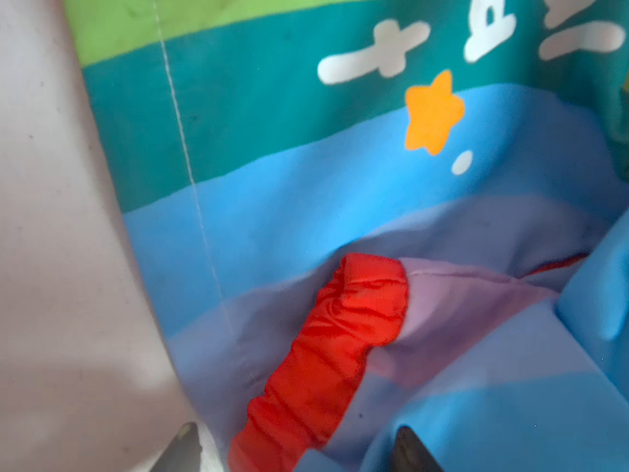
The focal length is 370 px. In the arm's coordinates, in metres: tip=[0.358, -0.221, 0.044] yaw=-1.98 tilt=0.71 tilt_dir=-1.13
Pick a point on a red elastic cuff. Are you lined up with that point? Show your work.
Red elastic cuff: pixel (328, 347)
Going straight down, the gripper lands at: (269, 427)
Error right in the picture: about 0.016 m
Error up in the picture: about 0.021 m
Picture right, in the arm's axes = (cos(yaw), sin(yaw)) = (cos(-1.98), sin(-1.98)) = (-0.398, -0.917)
Picture up, in the arm's axes = (-sin(yaw), cos(yaw)) = (0.917, -0.398)
Move = error right * picture right + error up * picture up = 0.016 * (-0.398, -0.917) + 0.021 * (0.917, -0.398) = (0.013, -0.023) m
Target = tip + move = (0.358, -0.221) + (0.013, -0.023) = (0.371, -0.244) m
Distance to move = sqrt(0.013^2 + (-0.023)^2) = 0.026 m
Lined up (within 0.02 m)? 0.026 >= 0.02, so no
